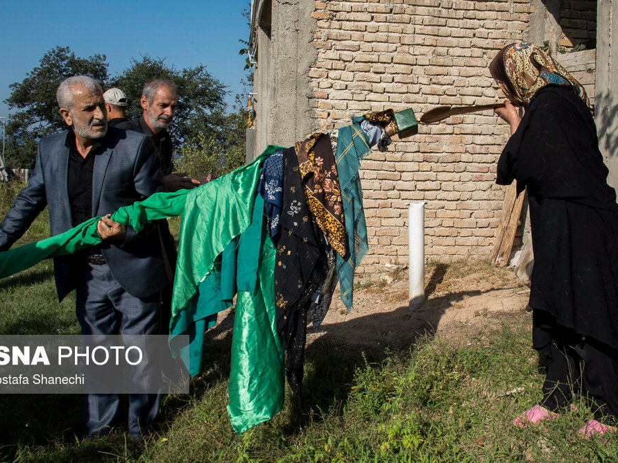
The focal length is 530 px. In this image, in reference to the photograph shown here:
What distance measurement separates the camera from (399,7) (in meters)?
6.47

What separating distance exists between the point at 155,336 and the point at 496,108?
2.42 metres

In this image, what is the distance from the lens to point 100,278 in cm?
303

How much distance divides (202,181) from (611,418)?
8.64 feet

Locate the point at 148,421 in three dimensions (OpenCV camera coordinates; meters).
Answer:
(-0.96, 1.14, 3.17)

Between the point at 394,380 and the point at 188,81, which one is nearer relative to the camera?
the point at 394,380

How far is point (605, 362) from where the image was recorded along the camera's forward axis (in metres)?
2.69

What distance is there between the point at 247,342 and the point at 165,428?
3.51 feet

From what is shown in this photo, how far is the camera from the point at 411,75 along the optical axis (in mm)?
6597

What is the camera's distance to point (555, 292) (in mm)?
2712

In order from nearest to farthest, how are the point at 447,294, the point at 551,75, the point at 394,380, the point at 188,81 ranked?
the point at 551,75, the point at 394,380, the point at 447,294, the point at 188,81

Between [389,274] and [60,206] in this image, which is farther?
[389,274]

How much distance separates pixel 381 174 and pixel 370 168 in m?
0.16

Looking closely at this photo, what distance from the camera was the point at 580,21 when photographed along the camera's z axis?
6.68m

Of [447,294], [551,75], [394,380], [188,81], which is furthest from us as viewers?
[188,81]

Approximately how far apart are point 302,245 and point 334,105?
421 centimetres

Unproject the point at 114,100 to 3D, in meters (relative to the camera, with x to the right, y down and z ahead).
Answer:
(-1.85, -1.25, 5.01)

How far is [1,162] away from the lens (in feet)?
98.2

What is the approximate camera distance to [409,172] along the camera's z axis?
6.77 metres

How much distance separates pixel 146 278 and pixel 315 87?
13.7 ft

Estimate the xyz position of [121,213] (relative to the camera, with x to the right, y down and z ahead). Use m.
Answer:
(-1.01, -0.10, 2.83)

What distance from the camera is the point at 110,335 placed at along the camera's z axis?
10.3 ft

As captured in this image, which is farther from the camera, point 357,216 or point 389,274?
point 389,274
